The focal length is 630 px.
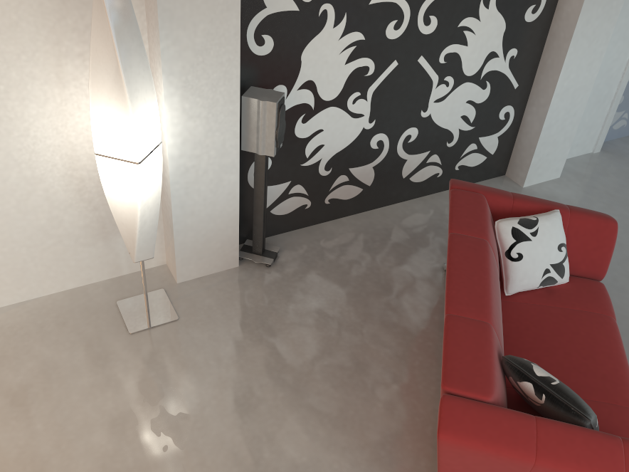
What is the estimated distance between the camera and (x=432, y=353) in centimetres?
347

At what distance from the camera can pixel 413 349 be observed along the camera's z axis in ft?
11.4

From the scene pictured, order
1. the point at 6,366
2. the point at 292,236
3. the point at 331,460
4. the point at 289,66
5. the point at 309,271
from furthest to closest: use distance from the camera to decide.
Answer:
the point at 292,236, the point at 309,271, the point at 289,66, the point at 6,366, the point at 331,460

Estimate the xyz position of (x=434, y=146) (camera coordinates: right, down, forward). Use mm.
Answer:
(848, -634, 4486)

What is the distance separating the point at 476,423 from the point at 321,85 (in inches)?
86.4

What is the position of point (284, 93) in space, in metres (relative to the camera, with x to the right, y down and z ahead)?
(-0.16, -0.76, 3.39)

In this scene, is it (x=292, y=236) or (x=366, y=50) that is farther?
(x=292, y=236)

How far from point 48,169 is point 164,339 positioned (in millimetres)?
1070

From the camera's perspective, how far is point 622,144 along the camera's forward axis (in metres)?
5.67

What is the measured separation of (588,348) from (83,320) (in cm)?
262

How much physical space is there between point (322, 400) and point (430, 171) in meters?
2.11

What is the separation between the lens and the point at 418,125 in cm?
429

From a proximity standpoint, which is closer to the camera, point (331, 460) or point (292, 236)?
point (331, 460)

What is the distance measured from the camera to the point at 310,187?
4.13 metres

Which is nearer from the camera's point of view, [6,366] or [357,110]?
[6,366]

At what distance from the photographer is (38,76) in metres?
2.89

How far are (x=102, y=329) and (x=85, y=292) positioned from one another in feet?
1.08

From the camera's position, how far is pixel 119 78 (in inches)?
102

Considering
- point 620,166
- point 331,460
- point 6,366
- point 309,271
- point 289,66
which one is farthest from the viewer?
point 620,166

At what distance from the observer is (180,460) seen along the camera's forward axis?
9.28 ft

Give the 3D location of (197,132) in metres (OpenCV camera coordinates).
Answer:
(-0.60, -0.53, 3.24)

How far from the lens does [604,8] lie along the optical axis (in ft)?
13.9

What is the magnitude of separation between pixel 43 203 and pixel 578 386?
2.76 metres
